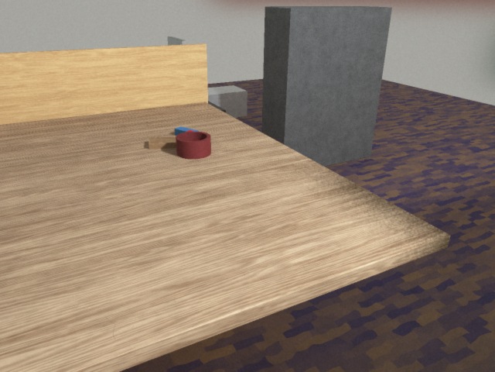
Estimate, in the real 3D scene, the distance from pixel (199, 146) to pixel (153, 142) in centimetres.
20
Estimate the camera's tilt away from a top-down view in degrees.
65
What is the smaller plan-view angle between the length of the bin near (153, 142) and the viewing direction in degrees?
80
